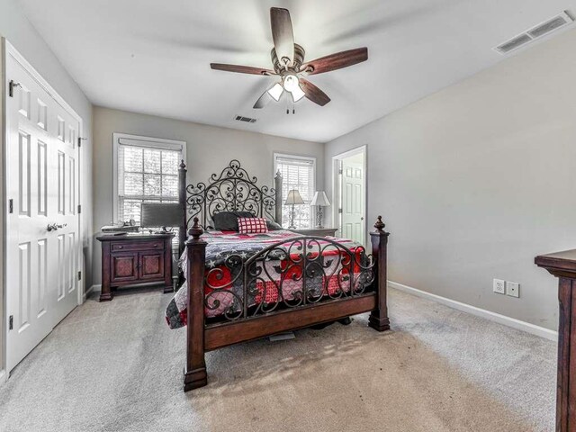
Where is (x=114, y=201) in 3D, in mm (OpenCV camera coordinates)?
(-2495, -214, 3645)

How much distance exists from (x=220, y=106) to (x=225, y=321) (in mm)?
2906

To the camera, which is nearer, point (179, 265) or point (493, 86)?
point (493, 86)

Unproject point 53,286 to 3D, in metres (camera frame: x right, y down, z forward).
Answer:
(-2.17, 0.65, 2.34)

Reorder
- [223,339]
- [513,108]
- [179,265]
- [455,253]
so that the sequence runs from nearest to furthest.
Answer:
1. [223,339]
2. [513,108]
3. [455,253]
4. [179,265]

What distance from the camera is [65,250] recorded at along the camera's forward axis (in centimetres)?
260

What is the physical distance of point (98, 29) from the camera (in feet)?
6.88

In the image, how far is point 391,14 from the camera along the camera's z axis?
1.92 meters

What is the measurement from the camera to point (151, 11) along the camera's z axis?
190 cm

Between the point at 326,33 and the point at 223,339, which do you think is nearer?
the point at 223,339

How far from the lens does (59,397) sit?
1.48 m

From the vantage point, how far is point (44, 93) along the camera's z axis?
2.18 metres

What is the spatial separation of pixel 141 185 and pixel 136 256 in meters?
1.15

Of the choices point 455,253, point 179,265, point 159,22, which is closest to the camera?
point 159,22

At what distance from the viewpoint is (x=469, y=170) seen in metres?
2.79

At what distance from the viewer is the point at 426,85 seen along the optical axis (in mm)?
2965

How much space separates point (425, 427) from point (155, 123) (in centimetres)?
452

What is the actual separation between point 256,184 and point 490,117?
335cm

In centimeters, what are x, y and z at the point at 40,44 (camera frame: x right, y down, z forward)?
(-210, -146, 215)

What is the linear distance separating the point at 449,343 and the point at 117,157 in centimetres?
451

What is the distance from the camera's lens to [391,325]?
244 cm

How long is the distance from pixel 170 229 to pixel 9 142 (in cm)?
235
